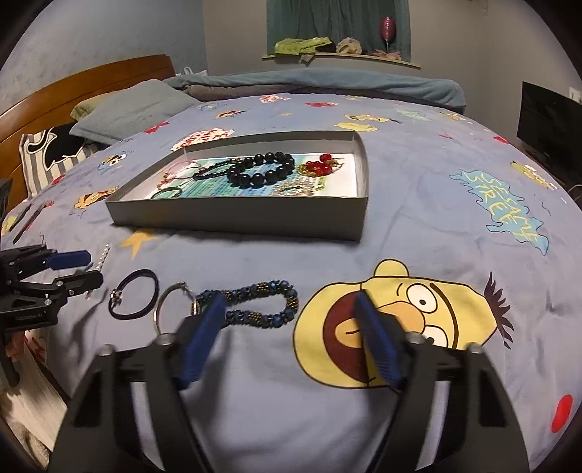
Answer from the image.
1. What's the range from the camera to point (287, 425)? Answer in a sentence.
It's about 3.3 inches away.
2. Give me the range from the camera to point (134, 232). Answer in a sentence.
It's 8.1 inches away.
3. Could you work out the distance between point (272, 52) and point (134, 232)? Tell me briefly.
Close to 94.6 inches.
